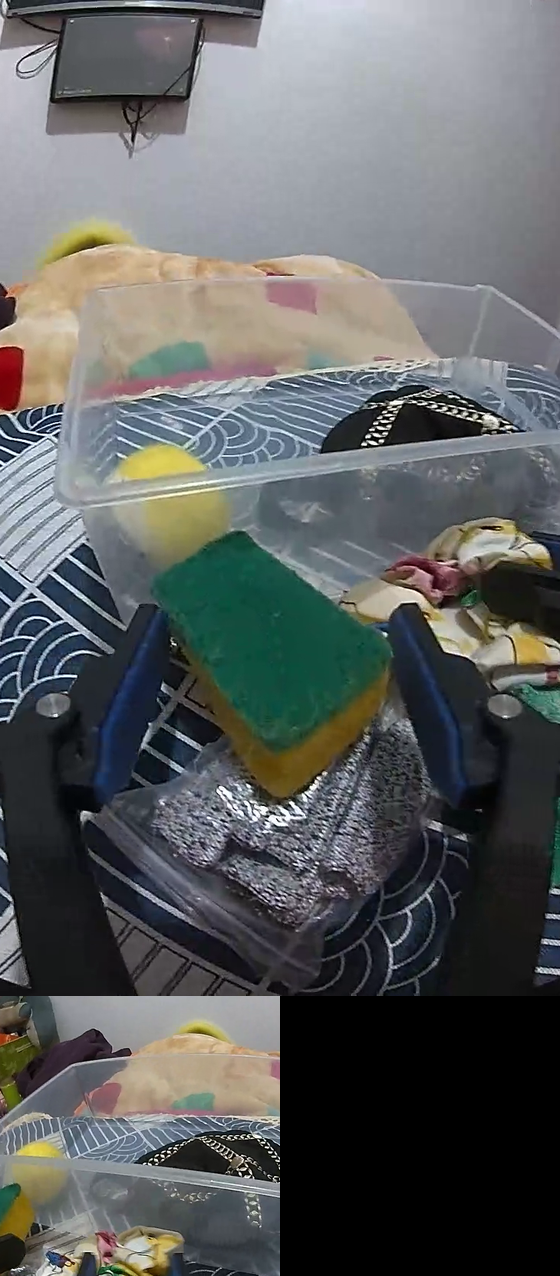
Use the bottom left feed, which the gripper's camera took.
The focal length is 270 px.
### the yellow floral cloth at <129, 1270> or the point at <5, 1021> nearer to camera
The yellow floral cloth at <129, 1270> is closer.

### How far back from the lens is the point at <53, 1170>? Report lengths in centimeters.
About 13.0cm from the camera.

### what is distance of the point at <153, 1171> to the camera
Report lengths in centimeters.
Roughly 10.8cm from the viewpoint.

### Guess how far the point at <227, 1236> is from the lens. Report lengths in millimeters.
The depth is 115mm.

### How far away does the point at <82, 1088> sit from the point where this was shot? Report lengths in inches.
Approximately 11.6in.

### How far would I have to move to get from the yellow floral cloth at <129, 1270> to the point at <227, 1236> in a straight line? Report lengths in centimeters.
They're about 4.9cm apart.

